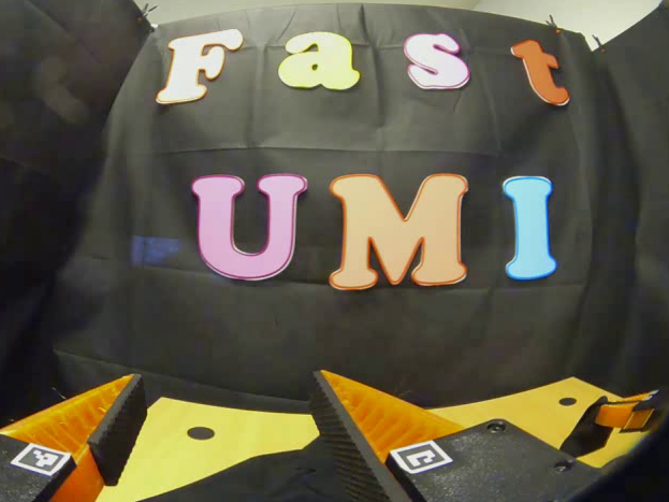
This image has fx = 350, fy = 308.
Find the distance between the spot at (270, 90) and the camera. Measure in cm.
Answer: Approximately 84.1cm.
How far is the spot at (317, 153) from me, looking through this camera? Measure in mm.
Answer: Approximately 832mm.
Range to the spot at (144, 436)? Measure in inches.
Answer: Approximately 18.2in.
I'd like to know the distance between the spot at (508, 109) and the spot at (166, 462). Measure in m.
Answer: Approximately 1.182m.
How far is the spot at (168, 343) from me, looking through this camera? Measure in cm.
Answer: Approximately 80.5cm.
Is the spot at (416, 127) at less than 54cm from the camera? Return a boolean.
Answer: False
